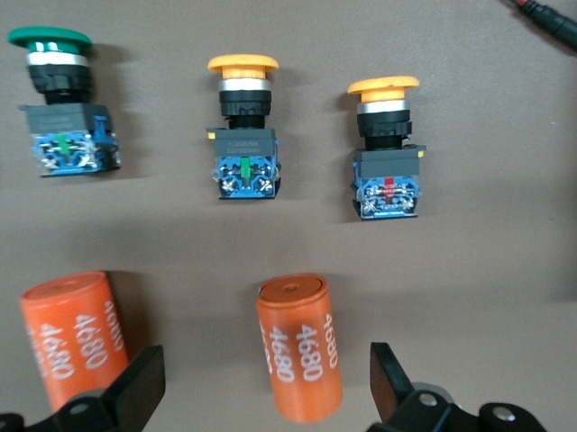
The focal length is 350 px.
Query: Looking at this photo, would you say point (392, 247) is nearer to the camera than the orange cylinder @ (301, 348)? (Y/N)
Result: N
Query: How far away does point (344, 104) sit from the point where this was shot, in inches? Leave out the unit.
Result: 8.4
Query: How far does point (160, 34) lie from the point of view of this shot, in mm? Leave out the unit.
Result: 208
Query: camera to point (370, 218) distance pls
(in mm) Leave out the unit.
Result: 201
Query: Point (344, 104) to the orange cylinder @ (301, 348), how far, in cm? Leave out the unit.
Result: 14.8
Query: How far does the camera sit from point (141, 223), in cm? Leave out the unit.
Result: 23.1
